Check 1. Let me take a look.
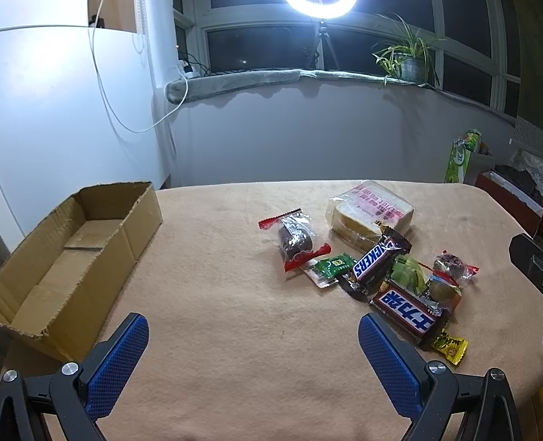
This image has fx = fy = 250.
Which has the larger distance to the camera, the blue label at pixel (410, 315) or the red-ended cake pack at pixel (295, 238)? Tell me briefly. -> Probably the red-ended cake pack.
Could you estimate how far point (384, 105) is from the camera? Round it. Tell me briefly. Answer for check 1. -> Somewhere near 74 cm.
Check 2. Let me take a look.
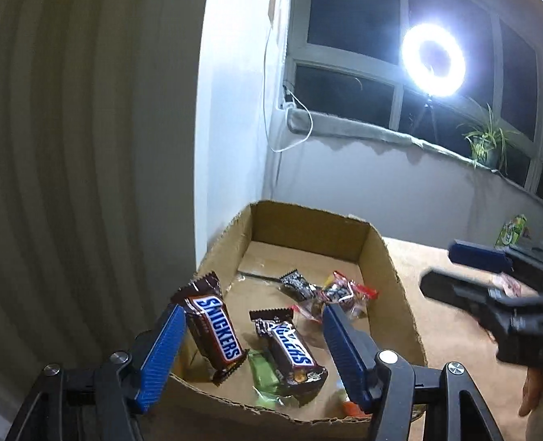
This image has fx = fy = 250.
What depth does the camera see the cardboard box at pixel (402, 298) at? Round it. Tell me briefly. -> About 19 cm.
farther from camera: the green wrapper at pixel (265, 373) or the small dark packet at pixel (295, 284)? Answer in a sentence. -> That would be the small dark packet.
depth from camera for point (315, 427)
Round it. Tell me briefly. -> 10 cm from the camera.
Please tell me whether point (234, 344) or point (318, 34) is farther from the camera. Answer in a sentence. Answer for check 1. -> Point (318, 34) lies farther out.
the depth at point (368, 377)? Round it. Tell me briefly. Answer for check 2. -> 6 cm or so.
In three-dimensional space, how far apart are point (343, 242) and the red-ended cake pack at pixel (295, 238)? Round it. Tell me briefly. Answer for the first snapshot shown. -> Close to 8 cm.
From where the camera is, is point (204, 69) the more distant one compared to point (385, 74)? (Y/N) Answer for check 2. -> N.
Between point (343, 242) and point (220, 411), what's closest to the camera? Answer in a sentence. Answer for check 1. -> The closer one is point (220, 411).
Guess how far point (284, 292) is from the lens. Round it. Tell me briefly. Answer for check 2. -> Maybe 26 cm.
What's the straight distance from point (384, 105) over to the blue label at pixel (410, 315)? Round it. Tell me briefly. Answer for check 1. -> Roughly 78 cm.
